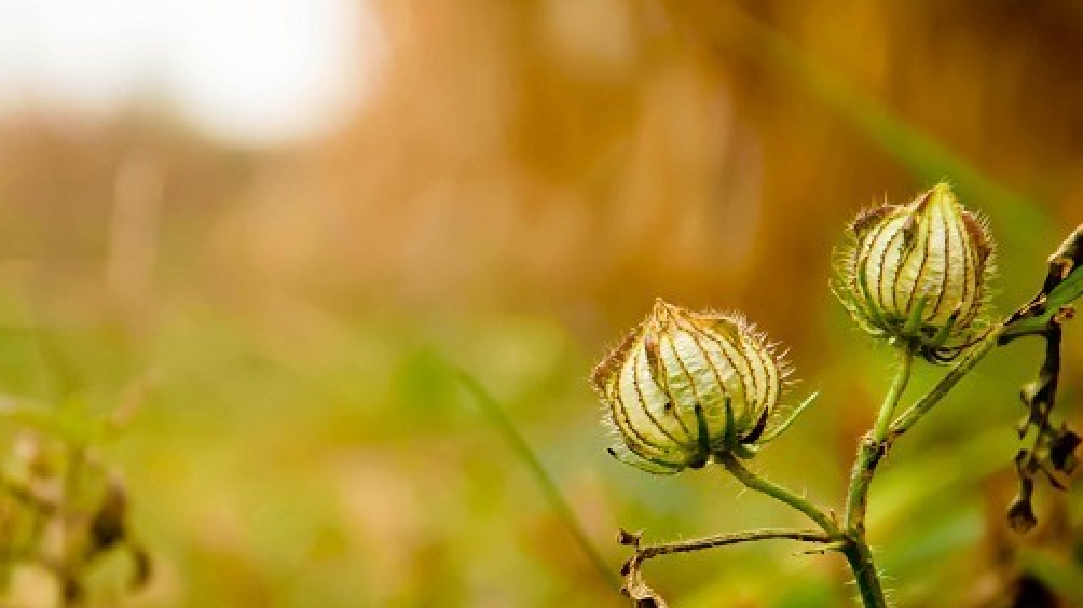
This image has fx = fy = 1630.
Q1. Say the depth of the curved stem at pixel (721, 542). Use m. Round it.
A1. 0.14 m

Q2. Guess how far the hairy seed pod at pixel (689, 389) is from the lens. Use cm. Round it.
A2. 14 cm

